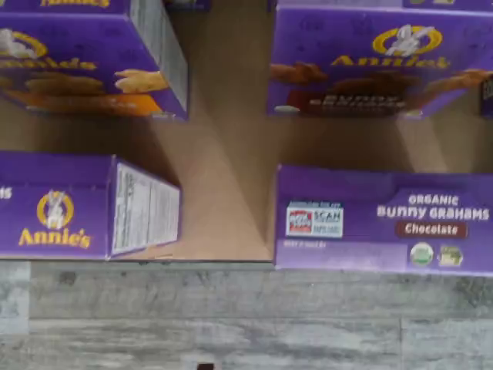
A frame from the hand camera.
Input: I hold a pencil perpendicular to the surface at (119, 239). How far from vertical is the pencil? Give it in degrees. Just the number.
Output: 89
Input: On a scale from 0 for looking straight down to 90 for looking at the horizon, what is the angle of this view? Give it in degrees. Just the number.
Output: 4
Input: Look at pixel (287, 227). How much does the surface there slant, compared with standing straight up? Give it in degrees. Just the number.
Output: 82
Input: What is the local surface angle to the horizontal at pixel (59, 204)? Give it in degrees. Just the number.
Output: 1
